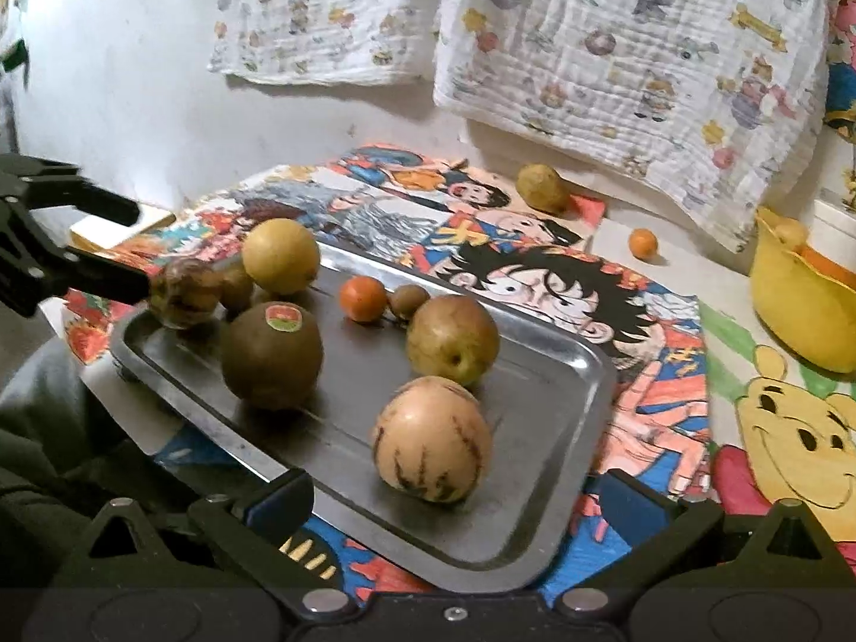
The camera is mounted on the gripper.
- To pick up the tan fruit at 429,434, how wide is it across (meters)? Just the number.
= 0.049
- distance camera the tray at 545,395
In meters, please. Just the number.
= 0.268
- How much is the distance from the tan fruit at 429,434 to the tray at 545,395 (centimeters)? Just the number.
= 11.5
